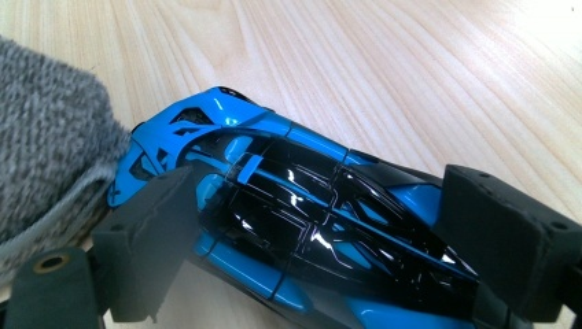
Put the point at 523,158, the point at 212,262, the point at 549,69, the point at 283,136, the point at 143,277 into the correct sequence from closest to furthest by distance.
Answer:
the point at 143,277 < the point at 212,262 < the point at 283,136 < the point at 523,158 < the point at 549,69

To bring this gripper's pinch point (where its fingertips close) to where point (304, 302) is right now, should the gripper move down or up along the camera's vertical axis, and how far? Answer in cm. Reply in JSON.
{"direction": "down", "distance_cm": 3.4}

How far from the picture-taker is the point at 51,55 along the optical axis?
0.17 m

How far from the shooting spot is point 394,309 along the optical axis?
0.08 metres

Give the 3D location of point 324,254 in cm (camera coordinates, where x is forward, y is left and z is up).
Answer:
(8.9, -1.0, -2.7)

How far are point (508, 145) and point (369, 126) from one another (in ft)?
0.22

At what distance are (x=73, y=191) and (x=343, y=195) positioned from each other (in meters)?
0.09

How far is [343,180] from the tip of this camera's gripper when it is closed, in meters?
0.02

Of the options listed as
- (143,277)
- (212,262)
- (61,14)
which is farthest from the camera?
(61,14)

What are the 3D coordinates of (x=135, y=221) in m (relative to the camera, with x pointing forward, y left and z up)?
(0.060, 0.031, -0.012)

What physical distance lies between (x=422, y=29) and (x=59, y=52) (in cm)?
21.8

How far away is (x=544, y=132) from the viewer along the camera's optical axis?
0.476ft

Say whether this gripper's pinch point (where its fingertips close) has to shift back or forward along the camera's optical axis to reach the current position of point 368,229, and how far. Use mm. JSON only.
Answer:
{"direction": "back", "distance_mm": 22}

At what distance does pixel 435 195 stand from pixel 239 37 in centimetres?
14.7

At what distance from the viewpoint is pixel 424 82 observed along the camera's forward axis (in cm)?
16.1

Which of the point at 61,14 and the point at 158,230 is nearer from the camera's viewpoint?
the point at 158,230

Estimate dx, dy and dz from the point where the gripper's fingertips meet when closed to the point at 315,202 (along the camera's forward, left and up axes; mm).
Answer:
(-18, 1, -6)

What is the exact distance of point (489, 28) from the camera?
18.2cm

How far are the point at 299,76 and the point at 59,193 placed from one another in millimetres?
121

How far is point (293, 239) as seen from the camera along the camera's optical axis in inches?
3.56

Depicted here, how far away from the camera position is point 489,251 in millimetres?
67

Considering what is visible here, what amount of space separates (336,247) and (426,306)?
2.7cm

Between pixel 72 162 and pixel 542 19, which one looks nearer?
pixel 72 162

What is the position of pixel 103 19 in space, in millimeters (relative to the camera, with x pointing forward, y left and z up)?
(191, 120, 93)

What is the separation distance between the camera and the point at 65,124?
9.6 centimetres

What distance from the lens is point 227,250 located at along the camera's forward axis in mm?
90
